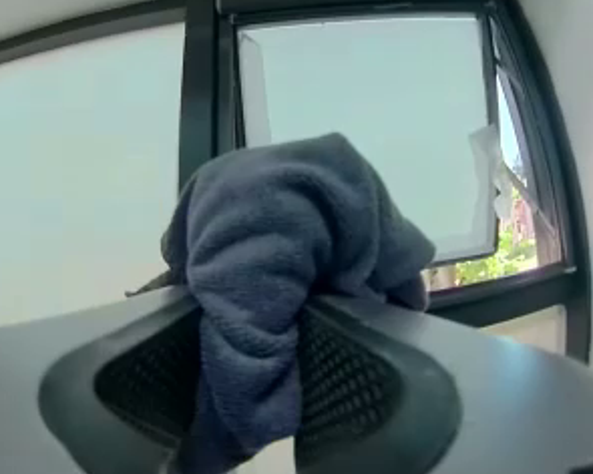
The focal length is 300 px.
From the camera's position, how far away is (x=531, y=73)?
0.644m

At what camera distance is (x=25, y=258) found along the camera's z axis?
871 mm

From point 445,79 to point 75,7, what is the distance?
3.916 feet

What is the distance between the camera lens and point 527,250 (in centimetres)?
91.6

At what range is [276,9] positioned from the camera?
2.034 ft

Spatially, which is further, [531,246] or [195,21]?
[531,246]

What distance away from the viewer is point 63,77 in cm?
72.4

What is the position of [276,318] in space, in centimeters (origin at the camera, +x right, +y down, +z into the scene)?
(-0.5, 2.3, 9.0)

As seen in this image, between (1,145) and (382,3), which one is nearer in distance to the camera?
(382,3)

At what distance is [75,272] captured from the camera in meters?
0.880

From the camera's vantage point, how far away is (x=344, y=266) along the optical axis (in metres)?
0.099

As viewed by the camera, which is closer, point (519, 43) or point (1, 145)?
point (519, 43)

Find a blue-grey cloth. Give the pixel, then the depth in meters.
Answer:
(276, 256), 0.086 meters

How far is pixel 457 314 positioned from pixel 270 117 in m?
0.699

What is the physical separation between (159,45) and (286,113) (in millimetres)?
442

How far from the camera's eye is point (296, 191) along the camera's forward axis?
0.090m

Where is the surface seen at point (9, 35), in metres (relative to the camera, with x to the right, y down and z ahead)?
(-1.025, -0.629, 0.625)

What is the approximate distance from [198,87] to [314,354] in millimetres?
670
